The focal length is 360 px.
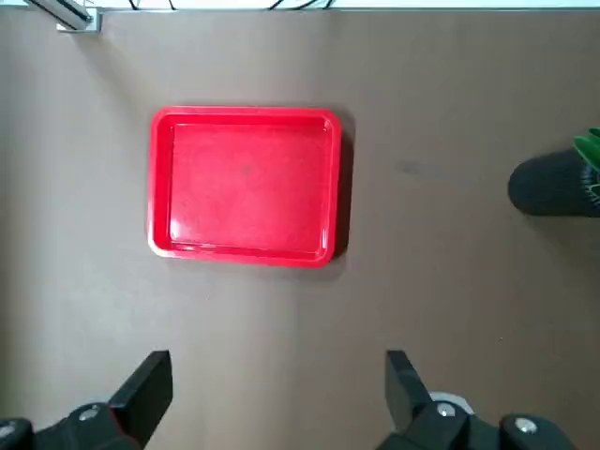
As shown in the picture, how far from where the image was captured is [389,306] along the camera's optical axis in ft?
2.049

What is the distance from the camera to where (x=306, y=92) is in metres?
0.628

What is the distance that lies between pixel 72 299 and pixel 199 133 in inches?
16.05

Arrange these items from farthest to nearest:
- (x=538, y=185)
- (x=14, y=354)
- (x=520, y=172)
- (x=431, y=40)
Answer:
(x=14, y=354)
(x=431, y=40)
(x=520, y=172)
(x=538, y=185)

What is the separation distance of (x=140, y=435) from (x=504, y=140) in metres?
0.647

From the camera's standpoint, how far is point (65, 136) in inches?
27.12

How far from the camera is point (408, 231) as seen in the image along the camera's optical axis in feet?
2.020

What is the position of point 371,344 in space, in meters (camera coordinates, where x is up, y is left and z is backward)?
(-0.205, -0.123, -0.631)

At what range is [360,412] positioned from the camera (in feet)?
2.093

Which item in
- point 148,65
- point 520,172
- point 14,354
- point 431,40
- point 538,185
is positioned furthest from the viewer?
point 14,354

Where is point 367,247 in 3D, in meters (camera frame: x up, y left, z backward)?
(-0.035, -0.113, -0.625)

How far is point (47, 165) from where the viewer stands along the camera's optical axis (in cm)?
69.6

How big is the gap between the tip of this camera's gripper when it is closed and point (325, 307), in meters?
0.494

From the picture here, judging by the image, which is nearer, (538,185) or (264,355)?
(538,185)

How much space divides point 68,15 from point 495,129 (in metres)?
0.749

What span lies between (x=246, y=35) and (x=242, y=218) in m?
0.325

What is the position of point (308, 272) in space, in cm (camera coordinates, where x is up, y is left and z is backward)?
(-8.0, -1.3, -64.0)

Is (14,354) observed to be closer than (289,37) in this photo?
No

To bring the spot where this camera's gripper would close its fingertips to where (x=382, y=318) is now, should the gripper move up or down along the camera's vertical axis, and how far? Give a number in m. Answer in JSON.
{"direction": "down", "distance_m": 0.104}

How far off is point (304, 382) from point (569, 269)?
483 millimetres

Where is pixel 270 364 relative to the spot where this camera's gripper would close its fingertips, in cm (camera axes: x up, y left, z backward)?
(-19.4, 4.7, -50.0)

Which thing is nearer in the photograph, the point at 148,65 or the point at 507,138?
the point at 507,138

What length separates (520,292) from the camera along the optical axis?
59.6 cm

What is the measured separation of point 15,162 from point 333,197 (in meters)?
0.626

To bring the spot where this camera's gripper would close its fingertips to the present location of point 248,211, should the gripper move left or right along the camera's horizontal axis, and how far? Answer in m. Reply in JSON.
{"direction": "left", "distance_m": 0.085}

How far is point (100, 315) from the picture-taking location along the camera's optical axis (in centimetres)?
69.4

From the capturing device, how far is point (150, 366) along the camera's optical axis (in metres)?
0.124
